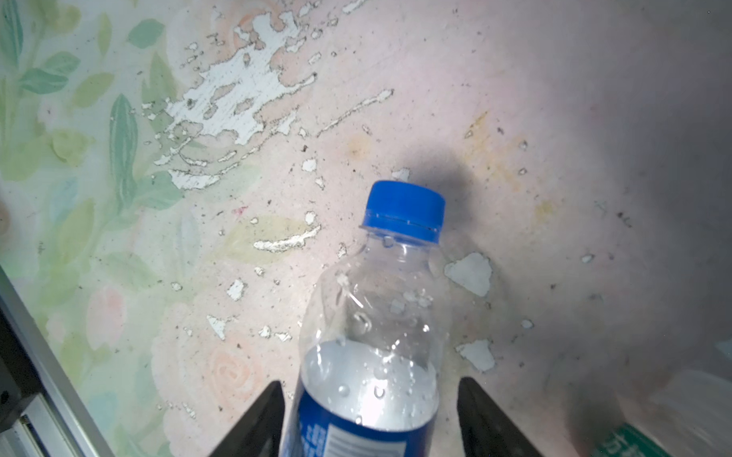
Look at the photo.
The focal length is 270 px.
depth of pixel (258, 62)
14.9 centimeters or so.

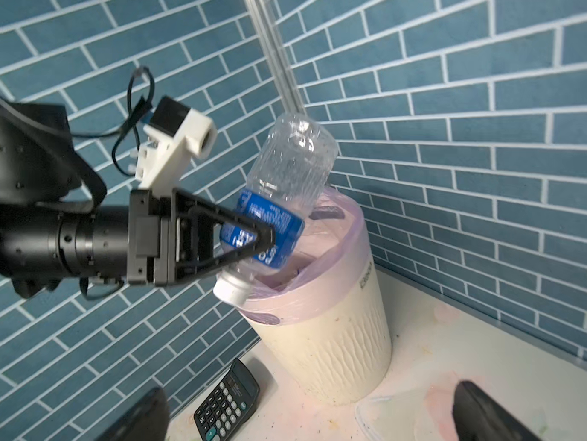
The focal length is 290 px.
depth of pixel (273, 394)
61.0 centimeters or so.

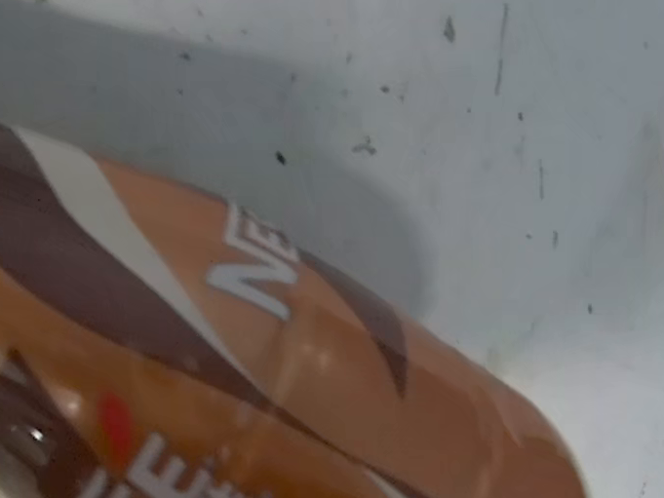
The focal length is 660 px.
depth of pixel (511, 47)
17.1 centimeters or so.

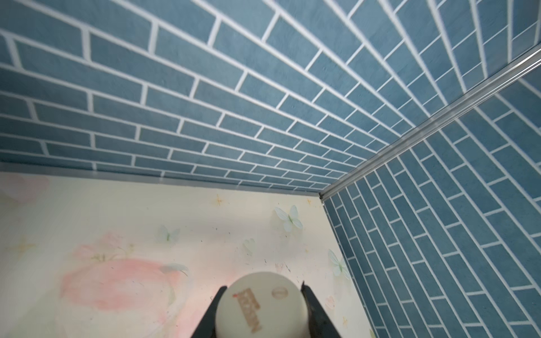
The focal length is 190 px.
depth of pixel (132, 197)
39.1 centimeters or so.

